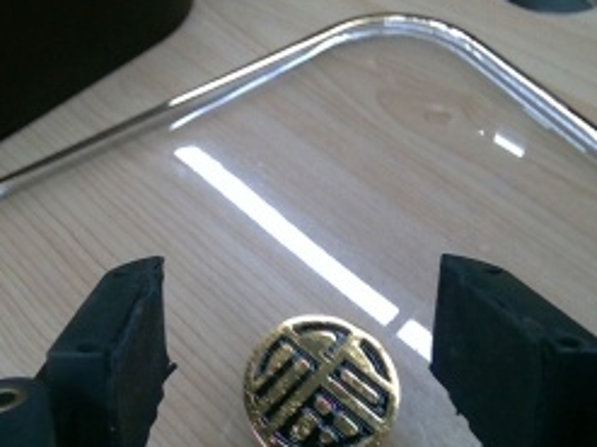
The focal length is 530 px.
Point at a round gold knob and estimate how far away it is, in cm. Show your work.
Location: (322, 392)
Edge pixels: (245, 389), (397, 389)
Size in the image = 397 - 245 = 152 px
Real size ~ 3.2 cm
Depth = focal length * real size / size in the image = 530 * 3.2 / 152 = 11.2 cm
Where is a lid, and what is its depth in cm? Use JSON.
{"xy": [107, 194], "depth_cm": 18.2}
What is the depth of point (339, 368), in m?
0.111
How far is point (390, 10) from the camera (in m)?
0.221
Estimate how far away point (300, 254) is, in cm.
16.1
